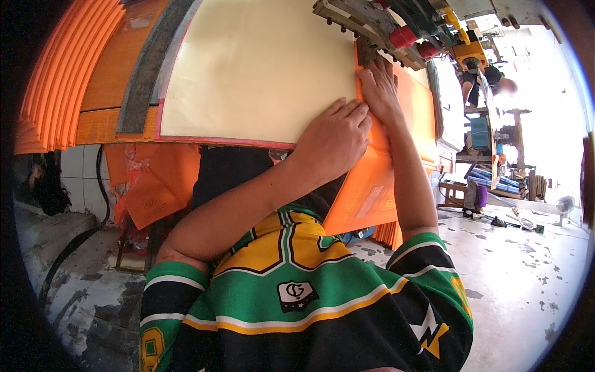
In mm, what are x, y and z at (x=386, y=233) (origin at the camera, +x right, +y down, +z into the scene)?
(448, 291, 955)

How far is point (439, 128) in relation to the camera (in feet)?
1.568

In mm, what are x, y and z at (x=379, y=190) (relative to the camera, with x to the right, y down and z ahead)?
(175, 22, 423)

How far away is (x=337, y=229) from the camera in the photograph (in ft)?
1.464

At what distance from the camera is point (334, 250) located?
29.2cm

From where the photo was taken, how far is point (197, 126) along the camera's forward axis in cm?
20.7

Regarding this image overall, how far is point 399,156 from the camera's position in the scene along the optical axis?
335mm

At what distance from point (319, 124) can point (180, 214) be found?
0.842 ft

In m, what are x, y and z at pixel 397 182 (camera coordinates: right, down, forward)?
(0.192, 0.002, 0.360)

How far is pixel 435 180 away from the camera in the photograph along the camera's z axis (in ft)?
7.452

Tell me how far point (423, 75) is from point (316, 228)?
59.8cm

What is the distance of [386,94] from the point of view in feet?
0.988

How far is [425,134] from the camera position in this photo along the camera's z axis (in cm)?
45.8

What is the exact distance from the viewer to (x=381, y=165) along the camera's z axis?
0.367m

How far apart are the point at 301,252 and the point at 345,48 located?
395 mm

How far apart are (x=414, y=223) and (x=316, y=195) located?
226 mm
